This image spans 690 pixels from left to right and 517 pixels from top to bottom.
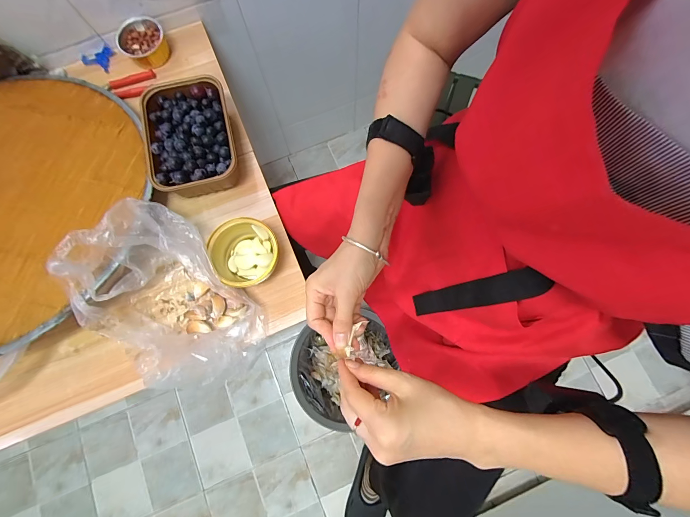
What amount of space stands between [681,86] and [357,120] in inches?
38.76

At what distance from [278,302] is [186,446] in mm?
760

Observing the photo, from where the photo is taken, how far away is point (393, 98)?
308 mm

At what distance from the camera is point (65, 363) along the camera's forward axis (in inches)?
17.36

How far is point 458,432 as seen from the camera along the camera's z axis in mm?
230

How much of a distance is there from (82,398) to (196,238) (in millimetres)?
288

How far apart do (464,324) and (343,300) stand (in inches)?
8.91

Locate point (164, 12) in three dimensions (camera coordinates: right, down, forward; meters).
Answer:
(-0.309, -0.421, 0.519)

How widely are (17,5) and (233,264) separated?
503mm

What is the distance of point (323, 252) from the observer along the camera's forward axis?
21.16 inches

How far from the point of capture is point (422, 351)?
1.749 ft

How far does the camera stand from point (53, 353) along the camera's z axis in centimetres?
44.3

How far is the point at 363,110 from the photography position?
1013 mm

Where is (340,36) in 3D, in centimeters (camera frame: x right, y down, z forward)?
(-1.0, -52.7, 71.8)

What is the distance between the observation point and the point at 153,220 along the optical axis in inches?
15.46

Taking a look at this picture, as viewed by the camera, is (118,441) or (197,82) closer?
(197,82)

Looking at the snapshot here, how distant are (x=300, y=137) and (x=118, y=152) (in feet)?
2.059

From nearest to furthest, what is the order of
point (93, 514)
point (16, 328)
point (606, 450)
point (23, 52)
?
point (606, 450)
point (16, 328)
point (23, 52)
point (93, 514)

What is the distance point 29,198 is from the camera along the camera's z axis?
1.428ft

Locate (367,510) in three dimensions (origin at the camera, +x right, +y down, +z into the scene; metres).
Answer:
(0.060, 0.673, 0.806)

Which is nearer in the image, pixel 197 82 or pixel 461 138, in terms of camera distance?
pixel 461 138

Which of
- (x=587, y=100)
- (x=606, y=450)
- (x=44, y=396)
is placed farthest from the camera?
(x=44, y=396)

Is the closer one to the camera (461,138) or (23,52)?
(461,138)
